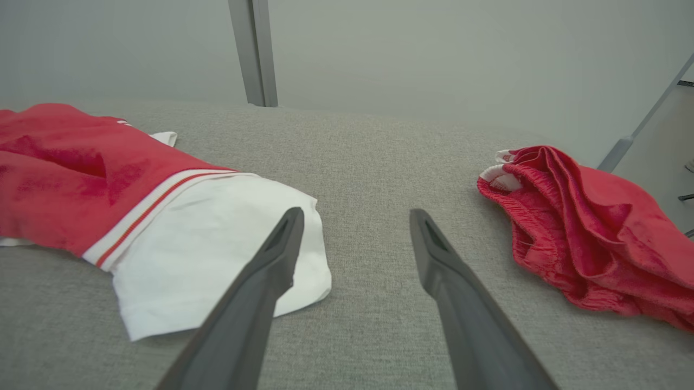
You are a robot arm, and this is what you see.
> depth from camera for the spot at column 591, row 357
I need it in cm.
14.5
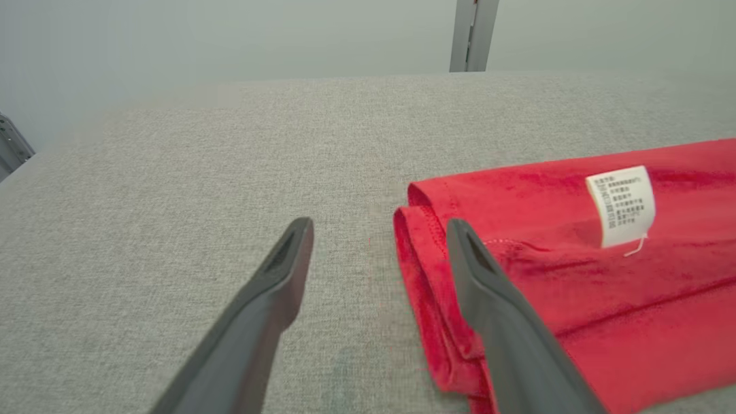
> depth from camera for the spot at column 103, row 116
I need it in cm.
35.3
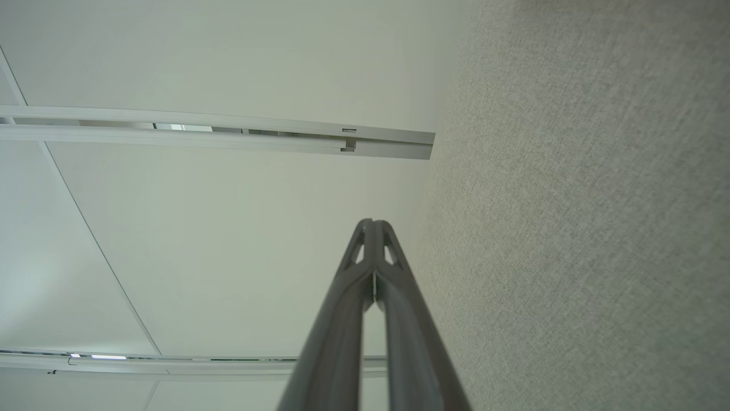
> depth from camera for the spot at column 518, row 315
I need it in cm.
19.1
